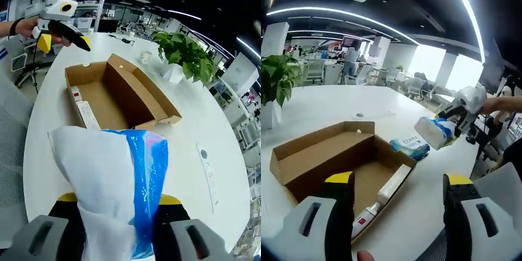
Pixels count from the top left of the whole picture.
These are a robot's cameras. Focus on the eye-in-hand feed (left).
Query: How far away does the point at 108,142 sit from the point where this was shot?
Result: 77 mm
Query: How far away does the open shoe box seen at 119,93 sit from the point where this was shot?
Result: 359 mm
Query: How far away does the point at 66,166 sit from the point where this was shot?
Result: 63 mm
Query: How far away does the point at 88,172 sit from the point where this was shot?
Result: 63 mm
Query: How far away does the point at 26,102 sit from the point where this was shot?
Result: 254 mm
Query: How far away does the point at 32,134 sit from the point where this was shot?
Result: 233 mm
